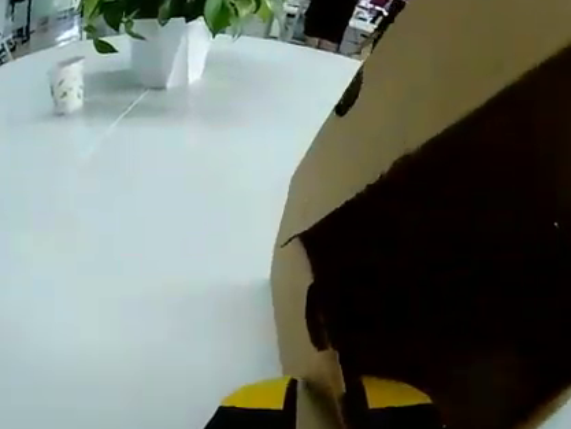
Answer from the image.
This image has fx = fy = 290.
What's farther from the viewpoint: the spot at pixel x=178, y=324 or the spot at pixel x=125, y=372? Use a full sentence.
Of the spot at pixel x=178, y=324 and the spot at pixel x=125, y=372, the one farther from the camera is the spot at pixel x=178, y=324.
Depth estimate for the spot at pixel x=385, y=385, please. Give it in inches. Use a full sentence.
The camera's distance to the spot at pixel x=385, y=385 comes out to 3.4 inches.
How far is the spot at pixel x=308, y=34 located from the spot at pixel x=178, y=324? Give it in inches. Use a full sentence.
The distance of the spot at pixel x=308, y=34 from the spot at pixel x=178, y=324 is about 109.5 inches.
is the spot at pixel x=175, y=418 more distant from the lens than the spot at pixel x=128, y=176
No.
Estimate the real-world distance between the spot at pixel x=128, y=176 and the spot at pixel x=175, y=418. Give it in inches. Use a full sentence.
The segment joining the spot at pixel x=128, y=176 and the spot at pixel x=175, y=418 has a length of 9.0 inches.
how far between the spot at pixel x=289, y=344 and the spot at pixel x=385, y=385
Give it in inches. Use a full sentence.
The actual distance between the spot at pixel x=289, y=344 and the spot at pixel x=385, y=385 is close to 2.7 inches.
